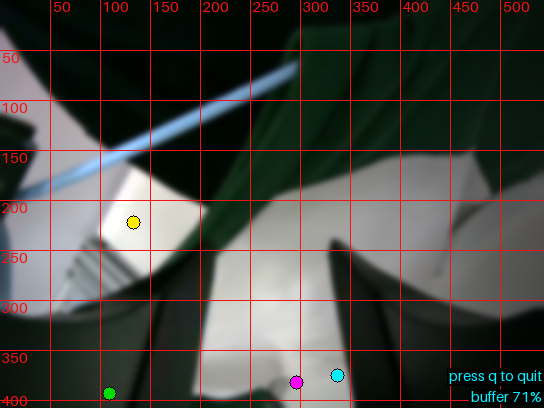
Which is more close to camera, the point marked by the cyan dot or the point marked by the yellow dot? the point marked by the cyan dot
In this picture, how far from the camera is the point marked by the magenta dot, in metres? 0.45 m
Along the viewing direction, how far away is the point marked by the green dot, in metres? 0.06 m
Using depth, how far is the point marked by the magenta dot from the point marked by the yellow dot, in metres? 0.42 m
